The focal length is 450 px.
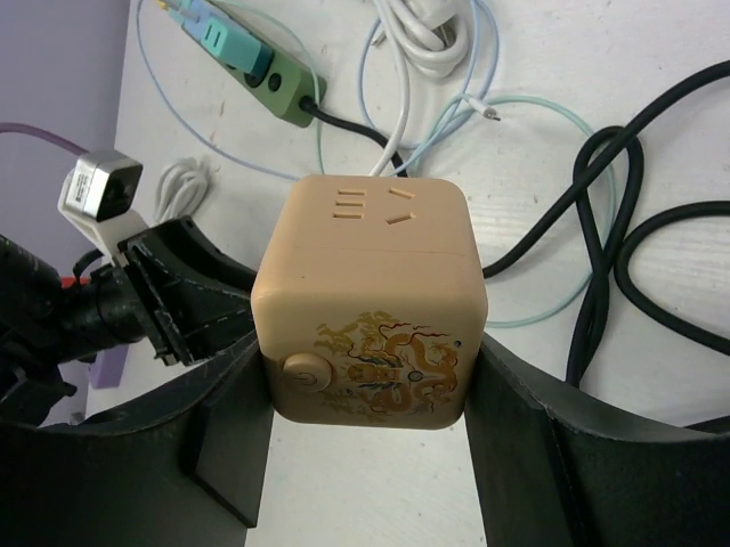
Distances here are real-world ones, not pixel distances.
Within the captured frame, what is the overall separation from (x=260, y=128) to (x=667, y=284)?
0.375 metres

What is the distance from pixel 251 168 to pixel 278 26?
0.138 meters

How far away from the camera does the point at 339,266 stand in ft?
0.348

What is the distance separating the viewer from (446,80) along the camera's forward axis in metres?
0.308

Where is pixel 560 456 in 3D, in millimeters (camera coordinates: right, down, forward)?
(28, 26, 66)

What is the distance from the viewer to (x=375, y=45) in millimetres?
350

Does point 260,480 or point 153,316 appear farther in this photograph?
point 153,316

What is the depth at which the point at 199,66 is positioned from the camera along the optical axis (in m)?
0.529

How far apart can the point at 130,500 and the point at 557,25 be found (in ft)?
0.994

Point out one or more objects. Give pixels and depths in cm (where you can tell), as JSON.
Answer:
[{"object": "looping black cord", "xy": [616, 263]}, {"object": "beige cube adapter", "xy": [371, 296], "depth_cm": 10.1}, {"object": "dark-green power strip", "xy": [291, 97], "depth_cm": 37.0}]

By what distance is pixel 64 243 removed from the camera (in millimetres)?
687

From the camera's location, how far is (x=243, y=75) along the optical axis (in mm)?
413

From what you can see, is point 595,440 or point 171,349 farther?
point 171,349

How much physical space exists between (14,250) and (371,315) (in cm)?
31.1

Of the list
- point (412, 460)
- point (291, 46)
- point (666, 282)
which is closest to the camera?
point (666, 282)

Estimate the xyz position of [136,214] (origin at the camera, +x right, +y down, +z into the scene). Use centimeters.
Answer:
(-18.5, -5.1, 34.6)

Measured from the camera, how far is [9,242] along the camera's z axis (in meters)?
0.297

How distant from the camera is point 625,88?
0.235 meters
